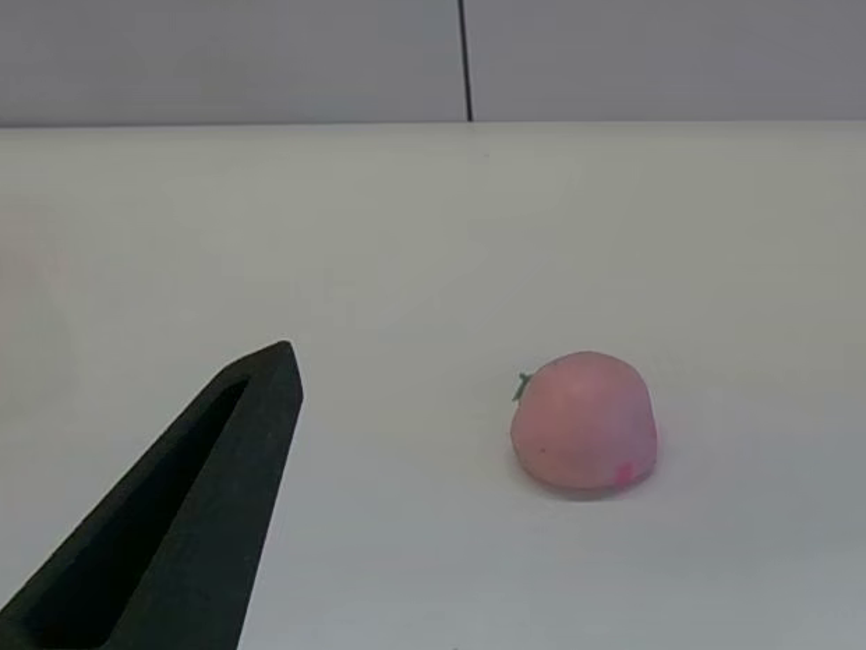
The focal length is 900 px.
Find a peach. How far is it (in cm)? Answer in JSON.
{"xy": [585, 421], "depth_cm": 34.0}
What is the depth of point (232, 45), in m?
0.649
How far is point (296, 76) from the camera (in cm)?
66.3
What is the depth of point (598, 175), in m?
0.602
